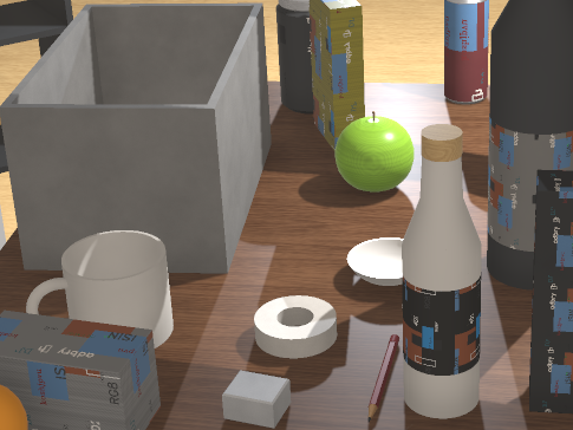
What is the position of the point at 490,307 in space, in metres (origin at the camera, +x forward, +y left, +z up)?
(1.156, -0.182, -0.083)

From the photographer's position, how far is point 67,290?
1110mm

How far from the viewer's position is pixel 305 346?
1.096 meters

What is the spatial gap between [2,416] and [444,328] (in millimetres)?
332

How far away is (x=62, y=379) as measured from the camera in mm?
983

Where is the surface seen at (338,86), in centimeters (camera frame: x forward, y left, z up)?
(143.1, -5.8, 14.2)

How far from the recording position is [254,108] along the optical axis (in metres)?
1.375

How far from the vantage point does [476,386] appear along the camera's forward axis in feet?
3.347

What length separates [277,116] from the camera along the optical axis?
1.570 meters

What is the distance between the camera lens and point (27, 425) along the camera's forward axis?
39.99 inches

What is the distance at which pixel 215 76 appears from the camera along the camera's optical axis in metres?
1.459

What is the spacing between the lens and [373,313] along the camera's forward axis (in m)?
1.158

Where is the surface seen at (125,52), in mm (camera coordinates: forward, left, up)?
(1460, 181, 183)
